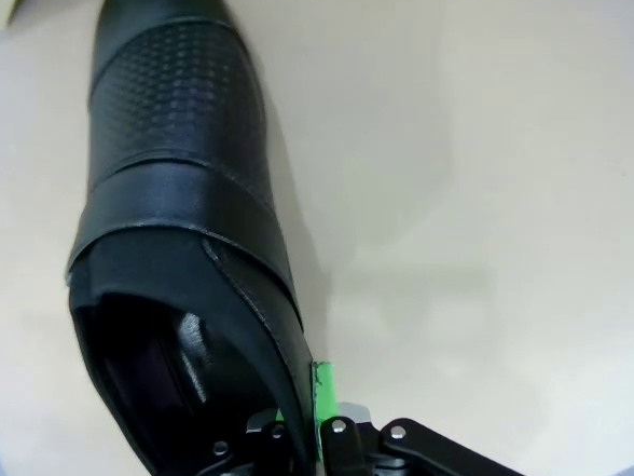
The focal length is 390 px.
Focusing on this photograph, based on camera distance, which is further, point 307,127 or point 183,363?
point 307,127

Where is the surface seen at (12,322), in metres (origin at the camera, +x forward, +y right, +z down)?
(0.214, -0.214, 0.057)

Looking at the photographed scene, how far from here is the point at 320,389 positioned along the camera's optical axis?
0.110 meters

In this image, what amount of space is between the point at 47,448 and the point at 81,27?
305 mm

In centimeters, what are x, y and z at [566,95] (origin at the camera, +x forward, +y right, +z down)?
(17.0, 13.2, -7.6)

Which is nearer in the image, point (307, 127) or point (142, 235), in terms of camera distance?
point (142, 235)

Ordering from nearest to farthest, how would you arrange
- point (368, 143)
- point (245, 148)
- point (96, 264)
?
point (96, 264), point (245, 148), point (368, 143)

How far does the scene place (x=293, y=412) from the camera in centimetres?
9.2

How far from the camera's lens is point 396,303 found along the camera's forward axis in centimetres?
19.1

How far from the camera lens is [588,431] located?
0.634ft

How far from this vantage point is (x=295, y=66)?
0.588 ft

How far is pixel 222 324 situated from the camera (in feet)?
0.275

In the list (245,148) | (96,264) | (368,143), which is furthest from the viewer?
(368,143)

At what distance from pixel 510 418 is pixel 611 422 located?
89mm

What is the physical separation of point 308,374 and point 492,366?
132 millimetres

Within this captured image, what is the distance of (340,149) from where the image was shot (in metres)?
0.183

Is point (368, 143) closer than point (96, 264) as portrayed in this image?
No

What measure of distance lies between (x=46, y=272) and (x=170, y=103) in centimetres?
17.3

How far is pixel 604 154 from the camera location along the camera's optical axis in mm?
173

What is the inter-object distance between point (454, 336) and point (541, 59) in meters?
0.153

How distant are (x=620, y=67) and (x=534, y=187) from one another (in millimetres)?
100

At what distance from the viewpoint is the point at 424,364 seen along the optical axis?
0.194 metres

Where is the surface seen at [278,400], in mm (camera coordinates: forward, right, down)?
(91, -9, 40)
